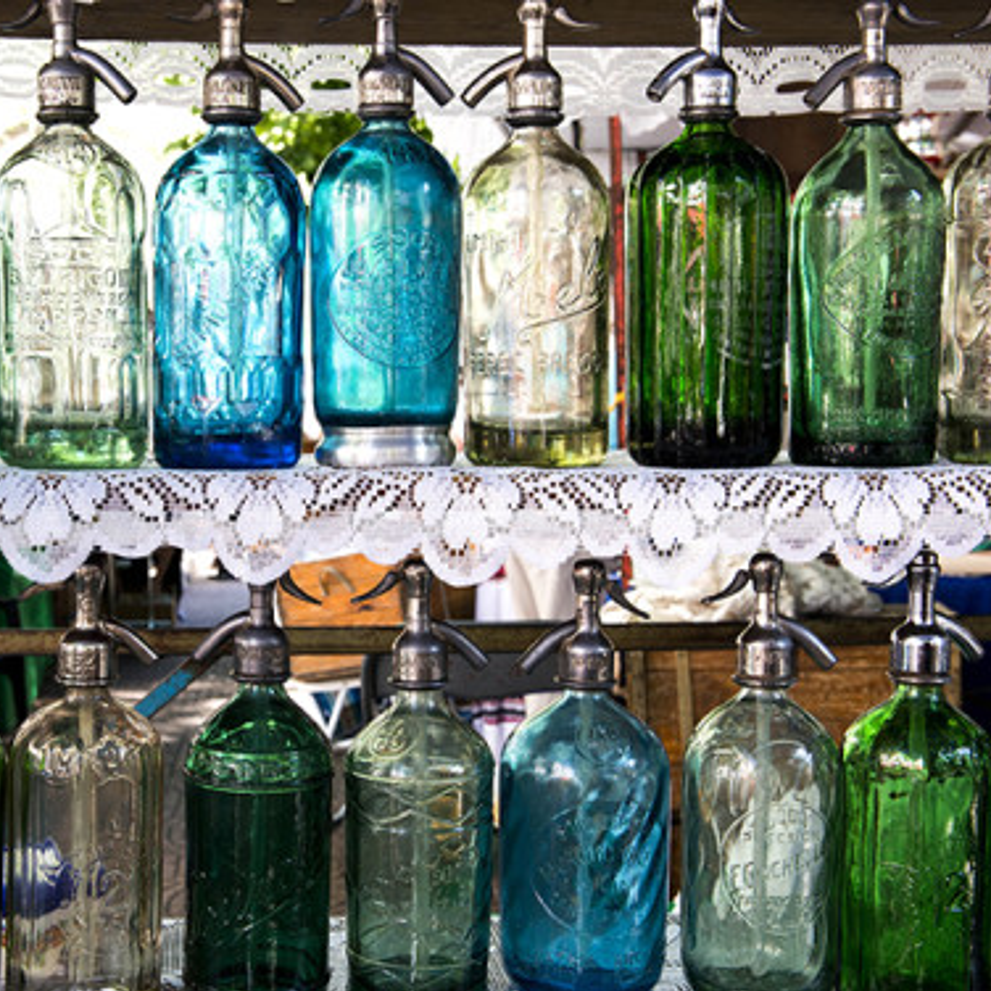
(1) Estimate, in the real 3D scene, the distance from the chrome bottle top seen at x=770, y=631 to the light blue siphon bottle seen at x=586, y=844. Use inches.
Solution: Approx. 7.0 in
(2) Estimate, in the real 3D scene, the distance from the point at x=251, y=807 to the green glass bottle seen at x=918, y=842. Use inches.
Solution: Approx. 16.5 in
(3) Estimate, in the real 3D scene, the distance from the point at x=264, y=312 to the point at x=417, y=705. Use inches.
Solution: Approx. 10.3 in
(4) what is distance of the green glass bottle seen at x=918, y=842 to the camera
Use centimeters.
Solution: Approx. 139.6 cm
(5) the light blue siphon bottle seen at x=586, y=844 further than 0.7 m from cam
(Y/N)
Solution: Y
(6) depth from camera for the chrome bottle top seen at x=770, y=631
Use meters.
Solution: Approx. 1.393 m
